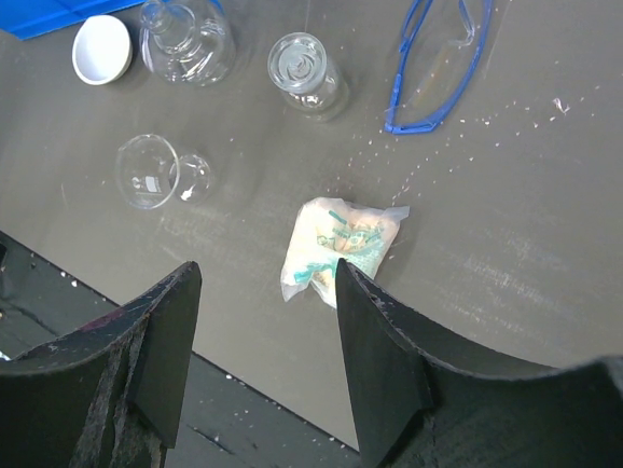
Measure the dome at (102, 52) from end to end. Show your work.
Physical size ≈ 6.5 cm
Opposite edges: (102, 15), (102, 84)
Size in the image = 84 - 15 = 69 px
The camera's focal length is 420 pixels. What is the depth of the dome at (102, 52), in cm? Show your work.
Distance = focal length · physical size / size in the image = 420 · 6.5 / 69 = 39.6 cm
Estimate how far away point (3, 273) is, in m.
0.453
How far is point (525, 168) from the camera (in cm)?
31.1
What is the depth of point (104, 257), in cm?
41.9
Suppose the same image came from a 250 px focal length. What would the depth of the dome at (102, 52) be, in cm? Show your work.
Distance = focal length · physical size / size in the image = 250 · 6.5 / 69 = 23.6 cm
